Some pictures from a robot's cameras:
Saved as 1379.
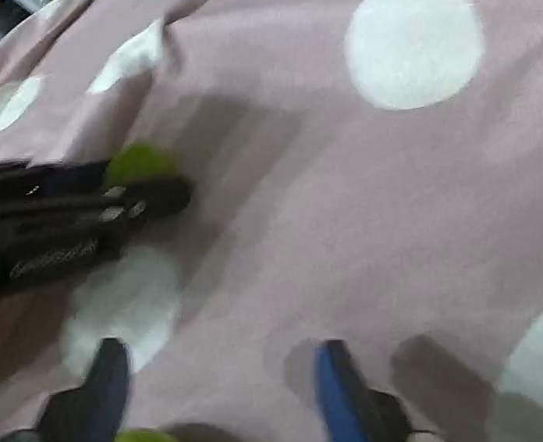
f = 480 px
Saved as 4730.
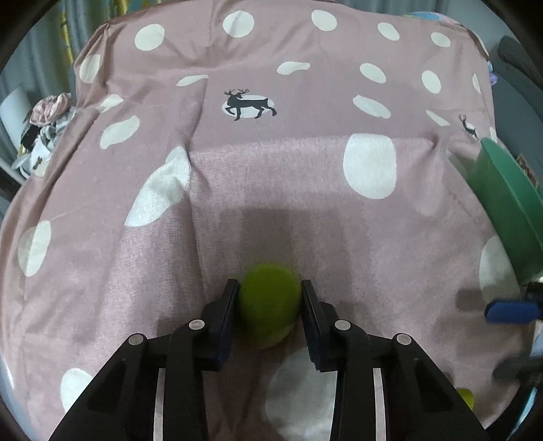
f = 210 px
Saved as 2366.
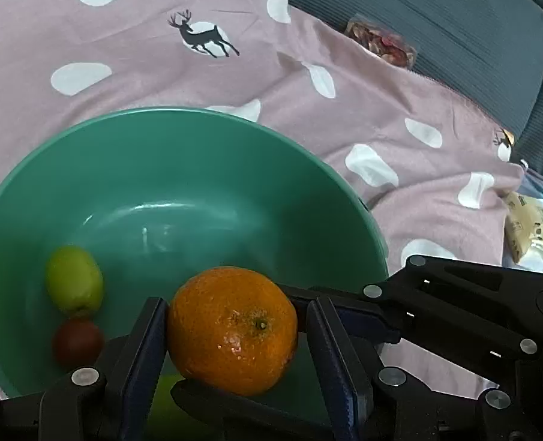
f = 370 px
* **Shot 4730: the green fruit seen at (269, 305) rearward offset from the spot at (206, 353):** 1.1 in.
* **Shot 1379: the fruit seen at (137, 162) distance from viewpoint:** 9.3 in.
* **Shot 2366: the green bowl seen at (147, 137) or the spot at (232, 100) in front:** The green bowl seen at (147, 137).
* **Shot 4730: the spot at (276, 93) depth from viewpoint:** 10.3 in.
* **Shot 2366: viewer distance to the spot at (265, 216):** 10.4 in.
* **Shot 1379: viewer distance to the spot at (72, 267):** 6.3 in.
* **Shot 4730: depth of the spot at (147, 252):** 4.3 in.
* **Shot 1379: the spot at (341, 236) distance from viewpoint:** 7.5 in.
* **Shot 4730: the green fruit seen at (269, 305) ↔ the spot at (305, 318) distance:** 0.8 in.
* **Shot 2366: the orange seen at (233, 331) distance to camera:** 4.0 in.
